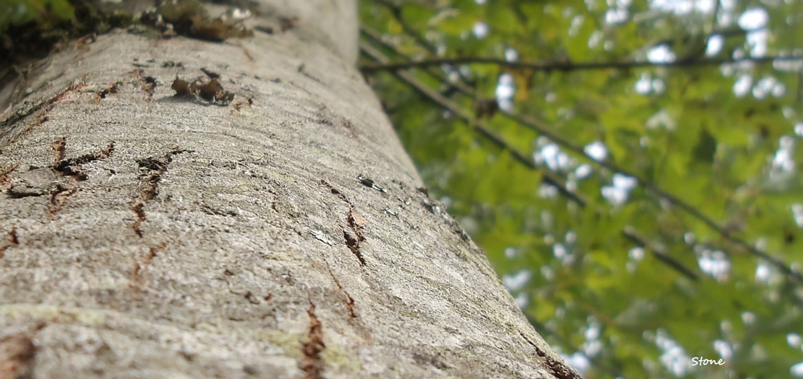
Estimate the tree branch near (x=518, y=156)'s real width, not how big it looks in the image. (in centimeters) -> 1.9
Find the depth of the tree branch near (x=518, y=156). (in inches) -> 59.7
